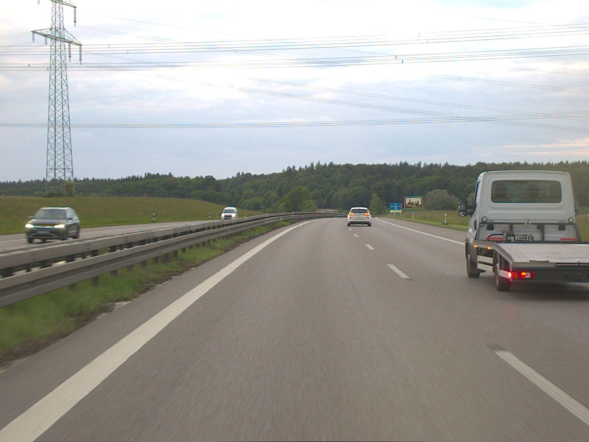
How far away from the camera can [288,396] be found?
10004 millimetres

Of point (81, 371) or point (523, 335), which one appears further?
point (523, 335)

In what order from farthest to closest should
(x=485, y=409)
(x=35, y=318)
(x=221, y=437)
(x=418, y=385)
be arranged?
(x=35, y=318)
(x=418, y=385)
(x=485, y=409)
(x=221, y=437)

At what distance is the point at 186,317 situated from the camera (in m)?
16.7

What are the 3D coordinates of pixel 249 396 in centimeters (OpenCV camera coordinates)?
(-36, 138, 999)

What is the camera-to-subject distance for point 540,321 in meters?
16.5

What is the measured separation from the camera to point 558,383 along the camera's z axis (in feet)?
35.3

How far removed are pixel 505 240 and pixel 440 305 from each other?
188 inches

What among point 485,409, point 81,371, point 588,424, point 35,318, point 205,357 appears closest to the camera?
point 588,424

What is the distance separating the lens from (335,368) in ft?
38.3

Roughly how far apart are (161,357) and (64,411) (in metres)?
3.17

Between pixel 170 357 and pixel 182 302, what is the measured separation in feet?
21.8

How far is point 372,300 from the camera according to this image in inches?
785

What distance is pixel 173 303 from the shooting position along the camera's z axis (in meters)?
19.0

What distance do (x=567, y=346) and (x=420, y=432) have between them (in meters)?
5.62

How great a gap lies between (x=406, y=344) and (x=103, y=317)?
476 cm

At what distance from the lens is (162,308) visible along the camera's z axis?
1819cm

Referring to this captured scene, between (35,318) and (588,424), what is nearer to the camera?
(588,424)

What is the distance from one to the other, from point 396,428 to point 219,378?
108 inches

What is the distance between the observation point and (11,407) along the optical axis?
9.39 meters

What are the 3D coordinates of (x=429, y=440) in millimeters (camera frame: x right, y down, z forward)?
(880, 1416, 8194)

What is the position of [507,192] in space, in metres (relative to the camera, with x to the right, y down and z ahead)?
(3.97, -0.53, 23.48)

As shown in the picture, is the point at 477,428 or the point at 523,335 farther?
the point at 523,335
